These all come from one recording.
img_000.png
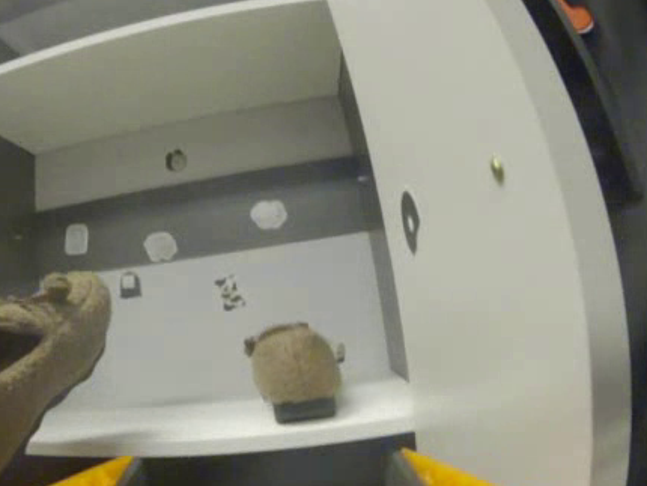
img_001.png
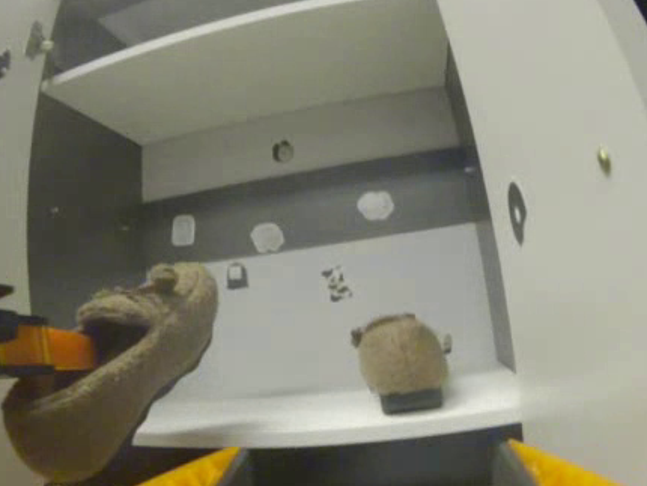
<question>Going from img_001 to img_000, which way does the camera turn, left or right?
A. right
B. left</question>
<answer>A. right</answer>
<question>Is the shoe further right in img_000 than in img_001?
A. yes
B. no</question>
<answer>B. no</answer>
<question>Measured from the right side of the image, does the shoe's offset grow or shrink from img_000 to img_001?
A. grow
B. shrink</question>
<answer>B. shrink</answer>
